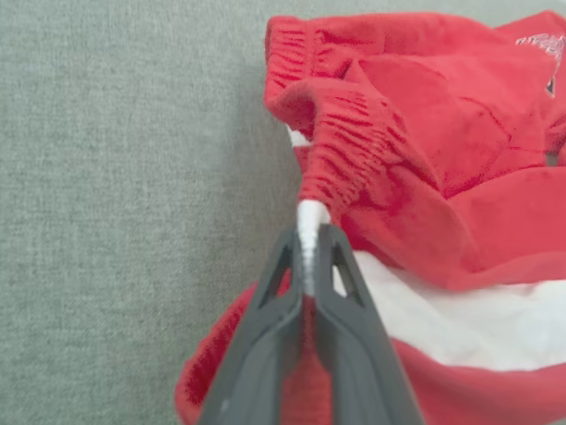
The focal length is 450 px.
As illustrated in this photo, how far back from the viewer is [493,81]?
0.24m

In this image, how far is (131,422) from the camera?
139 mm

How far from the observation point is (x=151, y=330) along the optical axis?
0.15 meters

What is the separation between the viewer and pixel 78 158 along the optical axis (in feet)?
0.57

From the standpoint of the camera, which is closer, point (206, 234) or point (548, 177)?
point (206, 234)

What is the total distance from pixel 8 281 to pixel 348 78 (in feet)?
0.48

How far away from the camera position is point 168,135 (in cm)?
19.1

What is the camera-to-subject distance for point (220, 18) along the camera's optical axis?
9.54 inches

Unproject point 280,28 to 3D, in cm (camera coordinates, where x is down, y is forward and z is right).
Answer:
(-7.9, 19.5, -0.1)

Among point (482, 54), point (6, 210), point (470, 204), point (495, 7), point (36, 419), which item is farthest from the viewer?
point (495, 7)

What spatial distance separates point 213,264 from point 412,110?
0.11 m

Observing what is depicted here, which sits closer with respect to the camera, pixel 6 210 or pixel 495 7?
pixel 6 210

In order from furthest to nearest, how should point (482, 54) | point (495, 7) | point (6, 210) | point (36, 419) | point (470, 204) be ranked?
point (495, 7) > point (482, 54) > point (470, 204) > point (6, 210) > point (36, 419)

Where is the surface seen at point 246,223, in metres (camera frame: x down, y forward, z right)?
(0.005, 0.184, -0.015)

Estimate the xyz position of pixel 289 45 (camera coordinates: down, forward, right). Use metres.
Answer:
(-0.071, 0.193, 0.003)

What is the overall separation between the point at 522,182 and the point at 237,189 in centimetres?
14.6

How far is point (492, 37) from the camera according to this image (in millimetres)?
280

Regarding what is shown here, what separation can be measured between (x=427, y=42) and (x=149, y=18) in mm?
149

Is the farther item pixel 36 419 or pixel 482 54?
pixel 482 54

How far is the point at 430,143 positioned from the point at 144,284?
0.14 meters

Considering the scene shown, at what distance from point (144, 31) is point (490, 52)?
0.20 meters

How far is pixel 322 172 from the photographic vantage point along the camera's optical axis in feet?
0.44

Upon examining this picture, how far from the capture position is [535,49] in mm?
287
